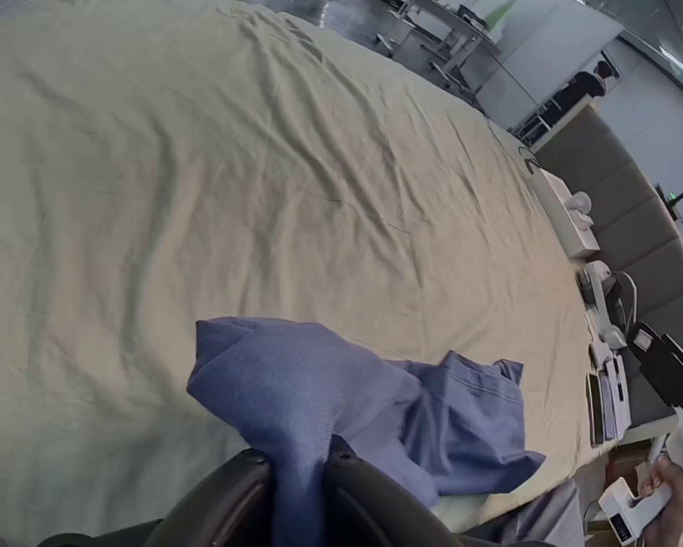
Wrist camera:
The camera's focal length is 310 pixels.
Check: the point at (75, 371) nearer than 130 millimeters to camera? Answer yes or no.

No.

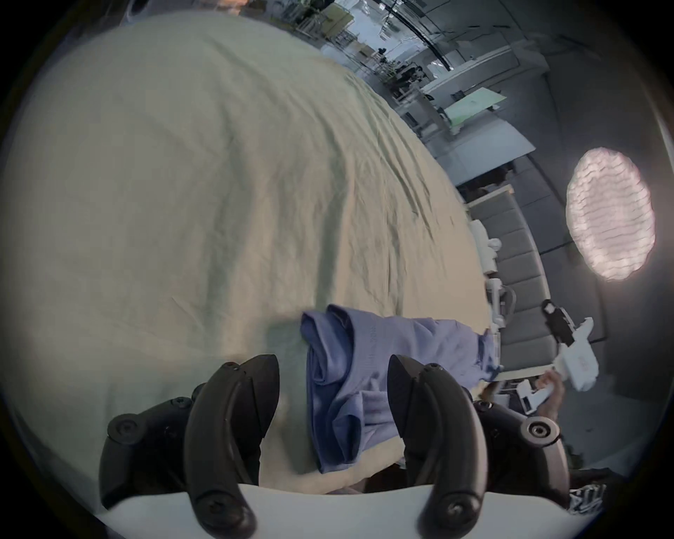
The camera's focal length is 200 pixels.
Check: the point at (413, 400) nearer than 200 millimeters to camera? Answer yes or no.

Yes.

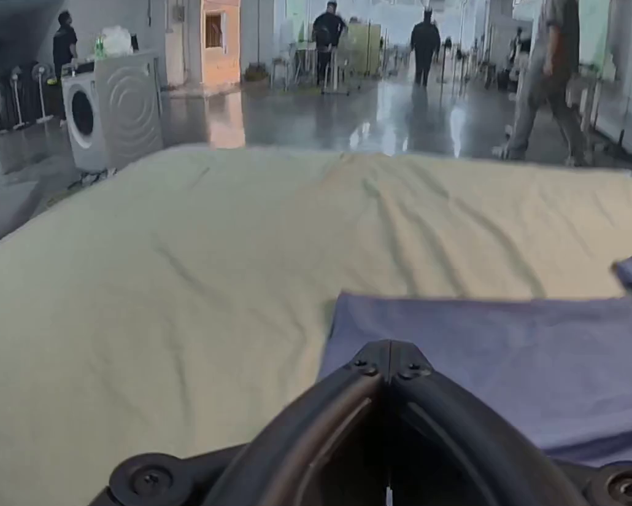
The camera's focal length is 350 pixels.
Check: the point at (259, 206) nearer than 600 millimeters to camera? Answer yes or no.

No.

